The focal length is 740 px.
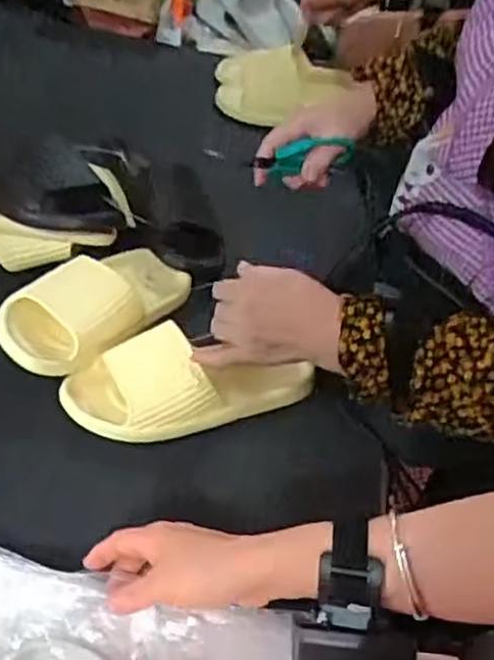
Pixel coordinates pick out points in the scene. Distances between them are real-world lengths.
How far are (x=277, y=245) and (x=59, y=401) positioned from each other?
1.137 feet

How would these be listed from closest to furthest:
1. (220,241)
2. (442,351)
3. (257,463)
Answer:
(442,351) → (257,463) → (220,241)

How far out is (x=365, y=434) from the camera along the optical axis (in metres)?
0.713

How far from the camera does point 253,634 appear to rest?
0.500m

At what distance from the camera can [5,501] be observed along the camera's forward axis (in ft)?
2.144

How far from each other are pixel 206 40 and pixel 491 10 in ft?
3.904

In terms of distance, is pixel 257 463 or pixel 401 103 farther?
pixel 401 103

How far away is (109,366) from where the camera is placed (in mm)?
684

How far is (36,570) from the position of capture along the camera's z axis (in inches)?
20.37

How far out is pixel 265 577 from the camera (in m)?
0.441

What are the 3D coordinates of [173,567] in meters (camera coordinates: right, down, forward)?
(-0.046, 0.149, 0.451)

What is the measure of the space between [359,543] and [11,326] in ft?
1.302

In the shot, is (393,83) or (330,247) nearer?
(393,83)

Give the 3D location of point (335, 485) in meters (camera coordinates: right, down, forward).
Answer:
(0.085, 0.151, 0.713)

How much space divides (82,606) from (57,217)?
1.426 feet

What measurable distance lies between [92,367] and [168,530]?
10.02 inches

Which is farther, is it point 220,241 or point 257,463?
point 220,241

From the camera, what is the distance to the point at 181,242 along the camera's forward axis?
88.7cm

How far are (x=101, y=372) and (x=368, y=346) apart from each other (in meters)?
0.254

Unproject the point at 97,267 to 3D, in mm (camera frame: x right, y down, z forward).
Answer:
(-151, -62, 741)

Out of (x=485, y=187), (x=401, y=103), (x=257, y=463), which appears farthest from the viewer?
(x=401, y=103)

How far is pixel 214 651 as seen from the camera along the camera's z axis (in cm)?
49.4

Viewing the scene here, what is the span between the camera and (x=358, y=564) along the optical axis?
72.9 cm
